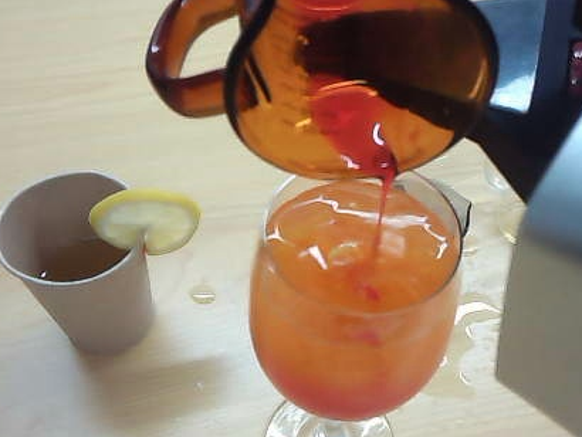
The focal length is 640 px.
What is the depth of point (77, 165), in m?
0.485
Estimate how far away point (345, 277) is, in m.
0.204
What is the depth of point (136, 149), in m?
0.498
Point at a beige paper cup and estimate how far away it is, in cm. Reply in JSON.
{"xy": [78, 254], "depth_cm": 38.6}
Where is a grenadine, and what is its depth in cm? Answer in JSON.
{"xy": [388, 165], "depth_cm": 16.4}
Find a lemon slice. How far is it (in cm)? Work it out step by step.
Position in the image: (145, 220)
Opposite edges: (91, 210), (196, 229)
Span in the image = √((196 - 91)² + (229 - 210)²) = 107 px
True span ≈ 5.2 cm
Distance = focal length × true span / span in the image = 640 × 5.2 / 107 = 31.1 cm
